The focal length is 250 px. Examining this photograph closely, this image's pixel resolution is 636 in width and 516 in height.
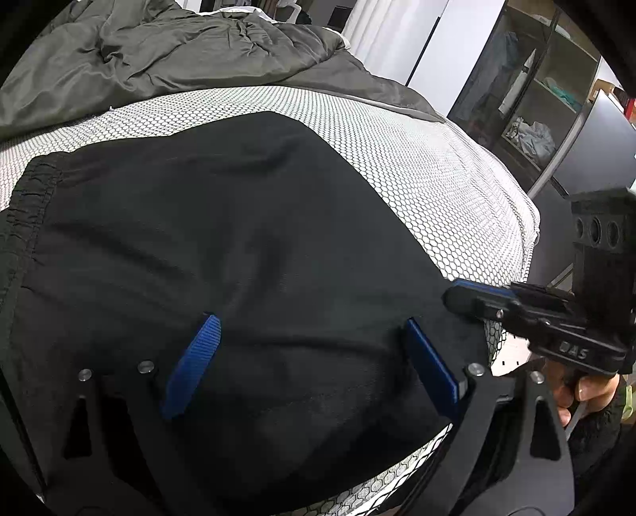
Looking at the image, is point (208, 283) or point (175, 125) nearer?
point (208, 283)

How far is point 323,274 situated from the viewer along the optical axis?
0.152 meters

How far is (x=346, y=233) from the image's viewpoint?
17.7 centimetres

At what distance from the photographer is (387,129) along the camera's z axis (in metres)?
0.460

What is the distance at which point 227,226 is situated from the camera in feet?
0.516

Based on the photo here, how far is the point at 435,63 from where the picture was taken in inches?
62.22

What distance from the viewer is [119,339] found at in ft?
0.307

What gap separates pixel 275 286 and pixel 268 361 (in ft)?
0.146

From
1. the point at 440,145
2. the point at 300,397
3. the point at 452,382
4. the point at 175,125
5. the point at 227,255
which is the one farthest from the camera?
the point at 440,145

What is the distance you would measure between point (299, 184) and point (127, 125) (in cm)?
31.0

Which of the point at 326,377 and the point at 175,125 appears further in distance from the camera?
the point at 175,125

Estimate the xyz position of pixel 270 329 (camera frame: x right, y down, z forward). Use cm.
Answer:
(-2.1, 3.9, 12.3)

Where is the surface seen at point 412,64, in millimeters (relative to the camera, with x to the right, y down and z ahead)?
(962, -1816, 1688)

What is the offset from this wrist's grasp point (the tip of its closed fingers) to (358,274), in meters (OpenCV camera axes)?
(0.030, -0.022, 0.025)

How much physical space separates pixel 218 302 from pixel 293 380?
5.7 centimetres

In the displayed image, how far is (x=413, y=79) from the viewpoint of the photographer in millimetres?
1767

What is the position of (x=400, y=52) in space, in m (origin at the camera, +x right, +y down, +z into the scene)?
(0.852, -1.940, 1.657)

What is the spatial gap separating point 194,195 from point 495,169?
0.784 meters

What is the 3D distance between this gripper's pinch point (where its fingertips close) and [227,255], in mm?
64

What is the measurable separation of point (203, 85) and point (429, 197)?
1.628 feet

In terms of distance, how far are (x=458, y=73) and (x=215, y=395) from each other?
2729 millimetres

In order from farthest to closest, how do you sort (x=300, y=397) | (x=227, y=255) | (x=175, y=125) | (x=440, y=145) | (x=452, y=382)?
(x=440, y=145) → (x=175, y=125) → (x=227, y=255) → (x=300, y=397) → (x=452, y=382)

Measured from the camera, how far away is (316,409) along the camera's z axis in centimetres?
10.0

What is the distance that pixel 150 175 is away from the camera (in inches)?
6.42

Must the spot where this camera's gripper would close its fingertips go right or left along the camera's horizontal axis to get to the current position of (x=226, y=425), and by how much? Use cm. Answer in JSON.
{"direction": "left", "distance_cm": 3.8}

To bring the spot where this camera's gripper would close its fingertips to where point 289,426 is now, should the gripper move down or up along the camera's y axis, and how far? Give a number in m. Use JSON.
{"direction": "down", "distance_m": 0.044}

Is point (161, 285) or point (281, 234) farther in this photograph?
point (281, 234)
